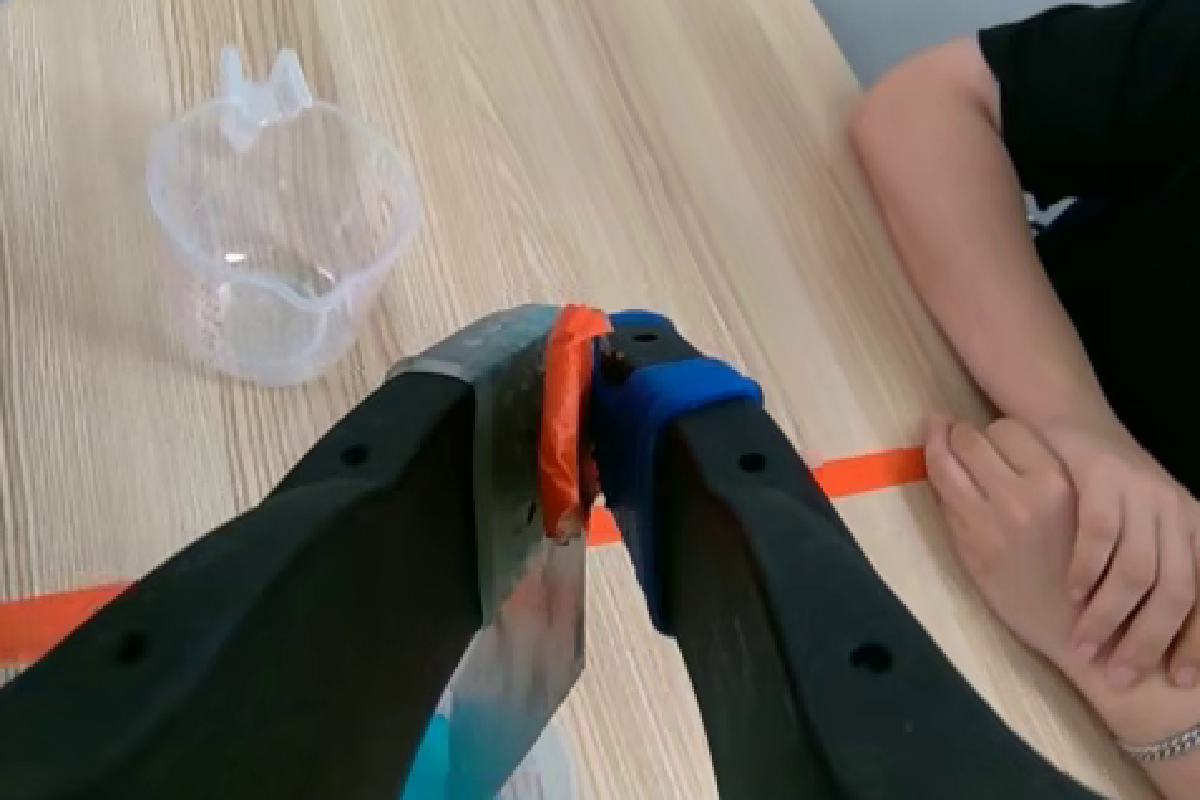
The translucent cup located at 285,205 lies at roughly 17.0 inches from the camera.
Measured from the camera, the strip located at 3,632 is 12.4 inches away.
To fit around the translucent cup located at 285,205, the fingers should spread 3.7 inches.
